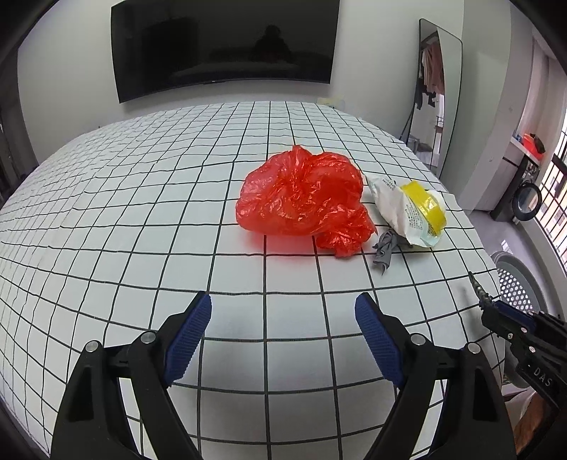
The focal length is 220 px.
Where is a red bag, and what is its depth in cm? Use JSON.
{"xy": [304, 197], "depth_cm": 15.7}
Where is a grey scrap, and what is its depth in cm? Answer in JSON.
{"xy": [384, 245], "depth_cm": 18.9}
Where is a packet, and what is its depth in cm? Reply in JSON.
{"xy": [404, 209], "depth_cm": 18.2}
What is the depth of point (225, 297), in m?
0.163
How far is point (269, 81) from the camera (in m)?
1.082
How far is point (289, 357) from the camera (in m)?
0.134
